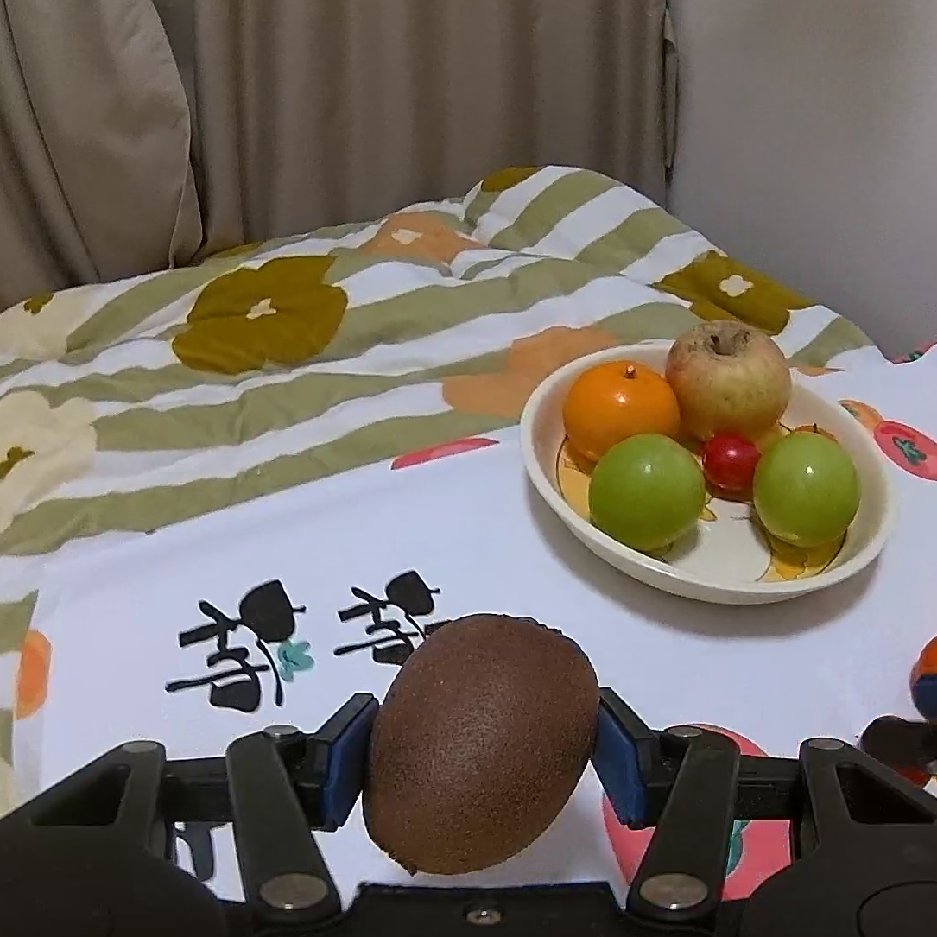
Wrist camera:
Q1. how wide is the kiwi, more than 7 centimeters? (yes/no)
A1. No.

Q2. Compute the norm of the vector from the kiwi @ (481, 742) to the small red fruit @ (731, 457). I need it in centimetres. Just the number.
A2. 24.0

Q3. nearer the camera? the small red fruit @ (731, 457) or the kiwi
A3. kiwi

